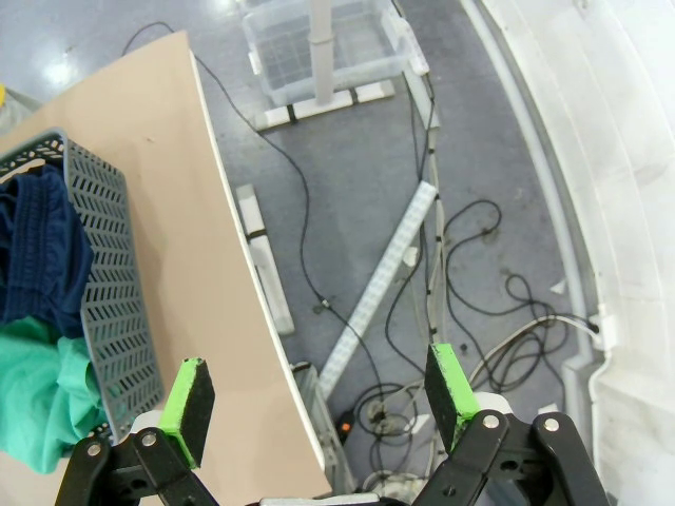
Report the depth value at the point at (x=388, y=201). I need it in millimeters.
1274
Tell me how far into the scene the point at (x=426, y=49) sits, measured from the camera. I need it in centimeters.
128.1
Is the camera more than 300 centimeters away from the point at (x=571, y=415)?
Nope
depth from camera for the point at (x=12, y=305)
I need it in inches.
9.2
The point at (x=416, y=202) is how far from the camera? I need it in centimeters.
125.6
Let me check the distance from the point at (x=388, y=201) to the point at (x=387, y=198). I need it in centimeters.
1.1
